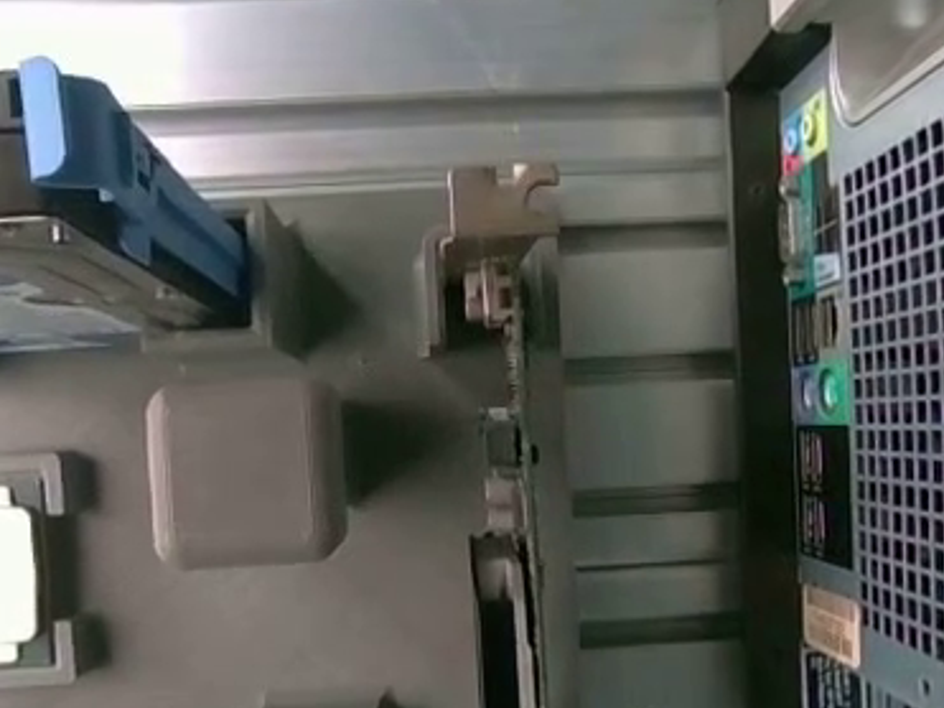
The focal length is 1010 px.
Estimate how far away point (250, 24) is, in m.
0.297
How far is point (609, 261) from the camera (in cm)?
30.1
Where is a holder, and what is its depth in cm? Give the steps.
Position in the image: (242, 467)
Edges: (148, 476), (344, 467)
Span in pixels = sqrt((344 - 148)^2 + (476 - 467)^2) = 196 px
Physical span: about 3.0 cm
Distance from the camera = focal length * physical span / span in pixels = 1010 * 3.0 / 196 = 15.5 cm
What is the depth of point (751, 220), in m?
0.283
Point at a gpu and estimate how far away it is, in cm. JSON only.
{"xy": [510, 706], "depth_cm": 22.1}
